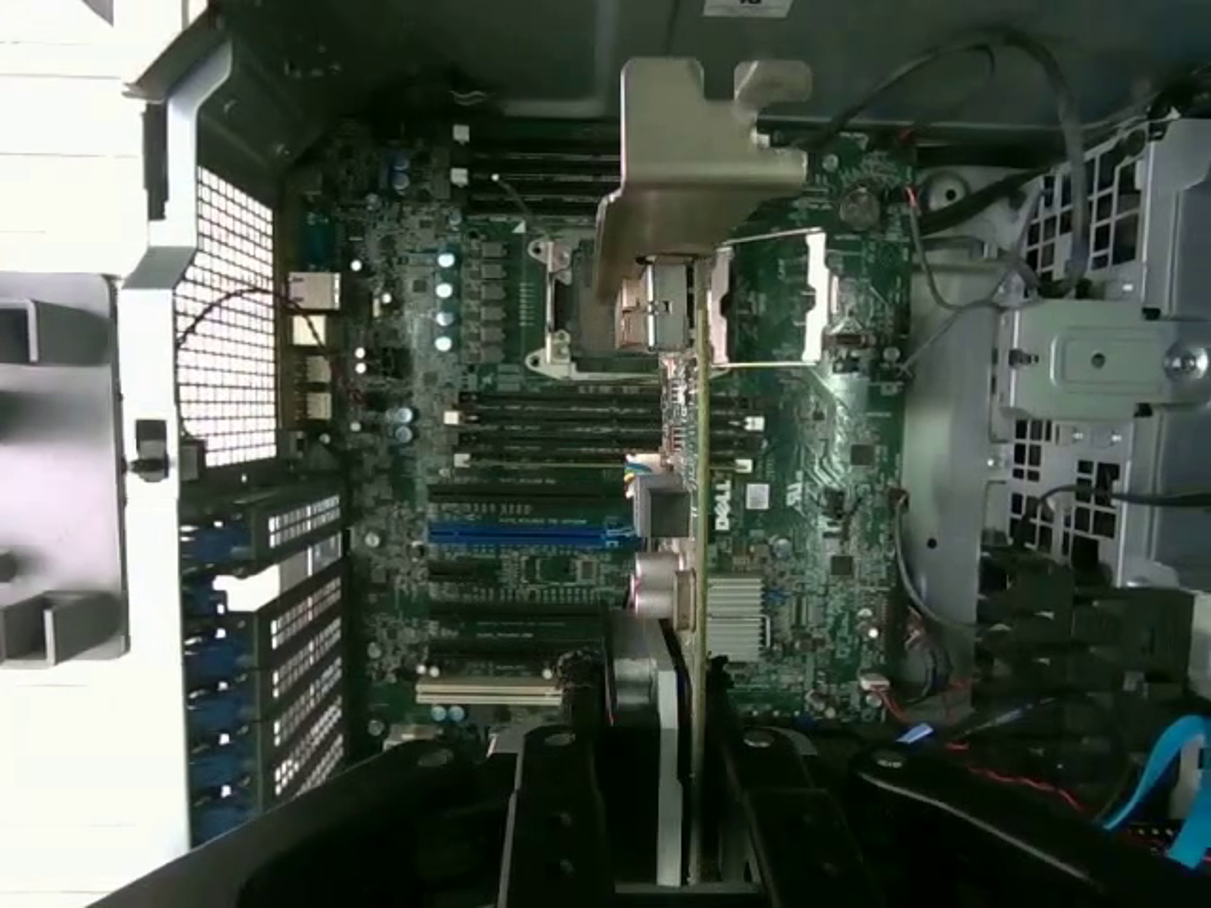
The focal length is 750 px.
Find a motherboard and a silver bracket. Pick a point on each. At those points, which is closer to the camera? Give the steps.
Motherboard: pixel (494, 407), depth ~ 37.5 cm
Silver bracket: pixel (701, 165), depth ~ 9.7 cm
Depths: 9.7 < 37.5
Answer: silver bracket
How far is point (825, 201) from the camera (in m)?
0.373
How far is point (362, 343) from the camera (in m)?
0.372
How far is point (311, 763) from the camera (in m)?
0.334
